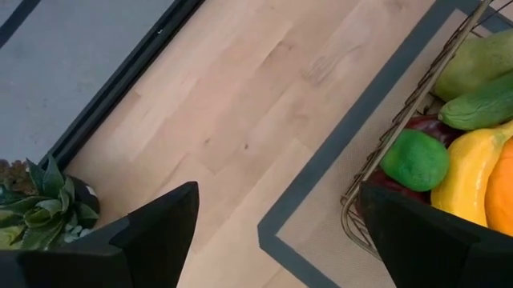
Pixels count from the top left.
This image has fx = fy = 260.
Query: I need the approach-axis distance from the fingertips to the cucumber @ [479, 109]. (Unit: centimetres) Format: JSON
Result: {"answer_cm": 12.1}
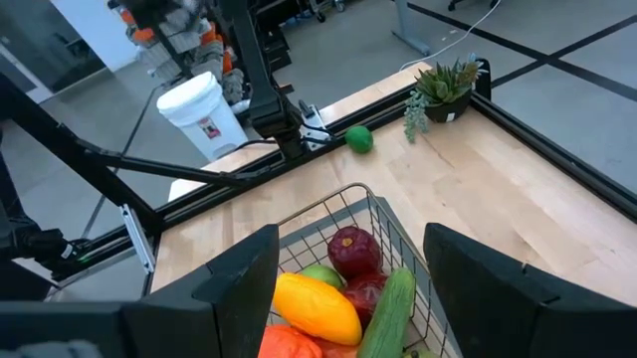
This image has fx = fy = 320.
Query: I need the approach-axis distance from the fingertips to the cucumber @ [383, 338]. (Unit: centimetres) Format: JSON
Result: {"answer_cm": 13.9}
